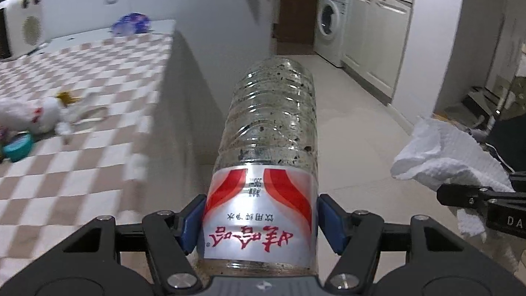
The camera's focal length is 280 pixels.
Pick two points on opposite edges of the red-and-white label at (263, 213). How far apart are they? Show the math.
Physical size ≈ 5.1 cm
Edges: (205, 209), (316, 218)
Size in the image = √((316 − 205)² + (218 − 209)²) = 111 px
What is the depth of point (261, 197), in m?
0.113
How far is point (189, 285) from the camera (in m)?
0.058
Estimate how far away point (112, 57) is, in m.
0.588
